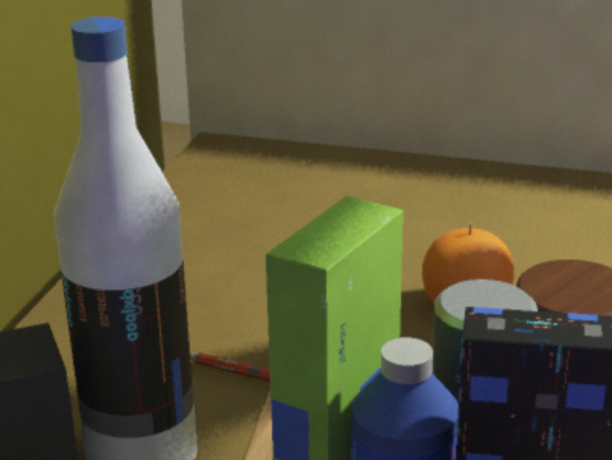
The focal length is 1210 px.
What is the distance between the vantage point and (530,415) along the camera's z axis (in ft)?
2.141

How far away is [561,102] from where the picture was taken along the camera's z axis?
1232mm

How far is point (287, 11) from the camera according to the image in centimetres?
127.2

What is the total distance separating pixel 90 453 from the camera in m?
0.807

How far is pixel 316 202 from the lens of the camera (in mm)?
1193
